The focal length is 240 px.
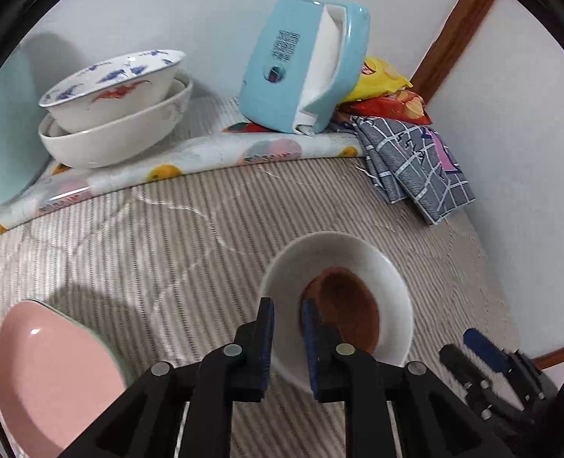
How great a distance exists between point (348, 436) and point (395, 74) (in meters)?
0.506

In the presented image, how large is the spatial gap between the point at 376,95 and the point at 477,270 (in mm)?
375

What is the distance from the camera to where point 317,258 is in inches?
7.02

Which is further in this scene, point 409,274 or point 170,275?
point 409,274

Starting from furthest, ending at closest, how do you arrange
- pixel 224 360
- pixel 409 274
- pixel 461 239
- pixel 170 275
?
pixel 461 239 → pixel 409 274 → pixel 170 275 → pixel 224 360

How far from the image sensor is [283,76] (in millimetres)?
247

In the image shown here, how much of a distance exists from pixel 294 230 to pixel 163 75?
0.211 m

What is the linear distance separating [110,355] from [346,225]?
0.854ft

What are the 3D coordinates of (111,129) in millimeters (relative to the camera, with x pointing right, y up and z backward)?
(-145, 88, -148)

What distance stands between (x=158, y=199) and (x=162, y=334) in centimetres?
13.3

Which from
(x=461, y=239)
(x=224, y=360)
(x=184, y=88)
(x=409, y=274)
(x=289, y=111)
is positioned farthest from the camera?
(x=461, y=239)

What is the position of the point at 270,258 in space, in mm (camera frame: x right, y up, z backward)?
(-11, -27, -218)

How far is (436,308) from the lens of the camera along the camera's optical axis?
0.796 feet

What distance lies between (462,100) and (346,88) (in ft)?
1.575

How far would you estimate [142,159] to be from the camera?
211 millimetres

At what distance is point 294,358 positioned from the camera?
0.440ft

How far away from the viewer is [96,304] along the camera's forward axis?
147 millimetres

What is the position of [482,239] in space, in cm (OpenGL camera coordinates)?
(51.6, -1.6, -44.3)

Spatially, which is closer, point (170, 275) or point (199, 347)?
point (199, 347)

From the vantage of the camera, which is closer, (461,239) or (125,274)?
(125,274)

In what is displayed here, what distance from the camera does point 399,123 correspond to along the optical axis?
325 millimetres

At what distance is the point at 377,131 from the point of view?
0.961ft

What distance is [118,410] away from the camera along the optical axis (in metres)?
0.039
